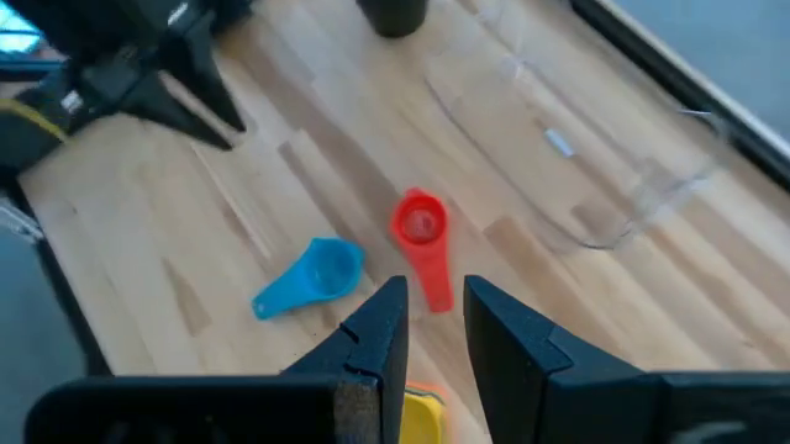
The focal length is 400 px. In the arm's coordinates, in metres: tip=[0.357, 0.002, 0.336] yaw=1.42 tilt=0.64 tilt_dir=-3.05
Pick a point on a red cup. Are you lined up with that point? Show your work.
Red cup: at (417, 223)
Where the gripper would land, going straight down: (468, 321)
Offset right in the image ≈ -0.053 m
Offset up in the image ≈ 0.109 m
Image right, in the arm's axes = (cos(yaw), sin(yaw)) = (cos(1.42), sin(1.42)) = (0.150, 0.989)
Image up, in the arm's axes = (-sin(yaw), cos(yaw)) = (-0.989, 0.150)
Move = offset right · image right + offset up · image up = -0.053 · (0.150, 0.989) + 0.109 · (-0.989, 0.150) = (-0.116, -0.036) m
New position = tip + move = (0.357, 0.002) + (-0.116, -0.036) = (0.241, -0.034) m
Length of the move = √((-0.116)² + (-0.036)²) = 0.121 m
Lined up (within 0.02 m)? 0.121 ≥ 0.02, so no
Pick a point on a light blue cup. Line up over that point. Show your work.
Light blue cup: at (319, 279)
Where the gripper would land, going straight down: (468, 321)
Offset right in the image ≈ -0.165 m
Offset up in the image ≈ 0.046 m
Image right, in the arm's axes = (cos(yaw), sin(yaw)) = (cos(1.42), sin(1.42)) = (0.150, 0.989)
Image up, in the arm's axes = (-sin(yaw), cos(yaw)) = (-0.989, 0.150)
Move = offset right · image right + offset up · image up = -0.165 · (0.150, 0.989) + 0.046 · (-0.989, 0.150) = (-0.070, -0.156) m
New position = tip + move = (0.357, 0.002) + (-0.070, -0.156) = (0.287, -0.154) m
Length of the move = √((-0.070)² + (-0.156)²) = 0.171 m
Lined up already (within 0.02 m)? 0.171 ≥ 0.02, so no
